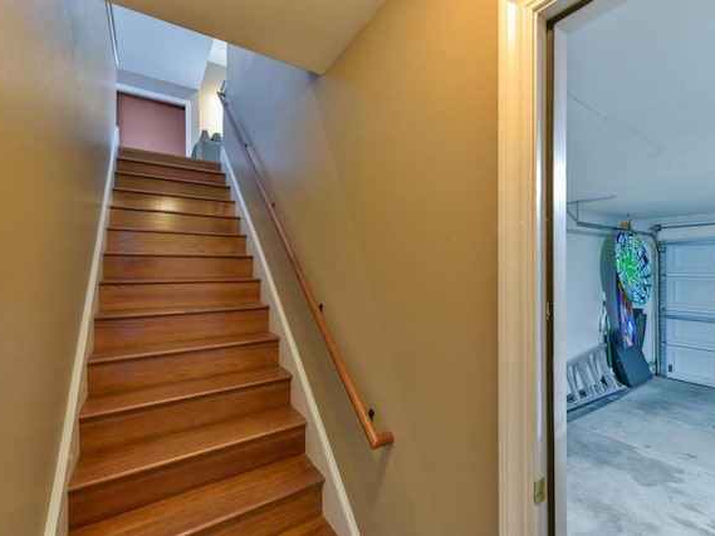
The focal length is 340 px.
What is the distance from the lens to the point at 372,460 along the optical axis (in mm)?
1320

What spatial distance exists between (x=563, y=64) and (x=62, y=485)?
1963mm

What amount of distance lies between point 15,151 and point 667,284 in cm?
721

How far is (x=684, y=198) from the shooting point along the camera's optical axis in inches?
152

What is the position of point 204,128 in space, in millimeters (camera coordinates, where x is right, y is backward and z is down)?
(-2479, -5321, -2243)

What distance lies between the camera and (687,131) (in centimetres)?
196

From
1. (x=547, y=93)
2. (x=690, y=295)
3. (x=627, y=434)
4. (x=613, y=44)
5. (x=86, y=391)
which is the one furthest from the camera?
(x=690, y=295)

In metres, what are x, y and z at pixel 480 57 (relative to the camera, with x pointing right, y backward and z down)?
(0.31, -0.86, -0.53)

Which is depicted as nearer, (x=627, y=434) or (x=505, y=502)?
(x=505, y=502)

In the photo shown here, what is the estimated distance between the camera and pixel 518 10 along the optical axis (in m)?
0.76

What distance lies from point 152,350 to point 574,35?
2.29 meters

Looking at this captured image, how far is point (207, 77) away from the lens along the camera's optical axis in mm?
5285

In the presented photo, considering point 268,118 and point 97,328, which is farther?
point 268,118

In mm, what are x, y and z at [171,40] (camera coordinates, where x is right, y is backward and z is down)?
(-2367, -4176, -2882)

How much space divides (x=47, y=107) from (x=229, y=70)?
9.60 ft

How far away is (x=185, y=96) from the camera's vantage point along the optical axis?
17.1 feet

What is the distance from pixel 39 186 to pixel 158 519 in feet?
4.24

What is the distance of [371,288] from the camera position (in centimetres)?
132

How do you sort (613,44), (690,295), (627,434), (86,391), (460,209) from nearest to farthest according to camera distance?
1. (460,209)
2. (613,44)
3. (86,391)
4. (627,434)
5. (690,295)

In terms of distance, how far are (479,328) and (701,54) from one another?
1.36m

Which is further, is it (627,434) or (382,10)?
(627,434)

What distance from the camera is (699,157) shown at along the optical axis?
243 centimetres

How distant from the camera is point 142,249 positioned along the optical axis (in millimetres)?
2346
